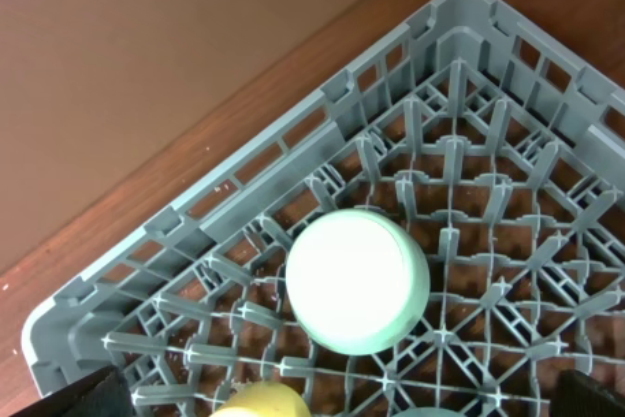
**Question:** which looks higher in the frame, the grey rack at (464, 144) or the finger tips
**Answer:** the grey rack at (464, 144)

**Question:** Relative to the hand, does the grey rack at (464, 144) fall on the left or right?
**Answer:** right

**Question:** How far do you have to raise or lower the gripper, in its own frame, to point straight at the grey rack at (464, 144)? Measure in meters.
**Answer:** down 0.030 m

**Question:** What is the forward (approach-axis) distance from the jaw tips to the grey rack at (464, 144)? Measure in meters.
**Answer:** 0.335 m

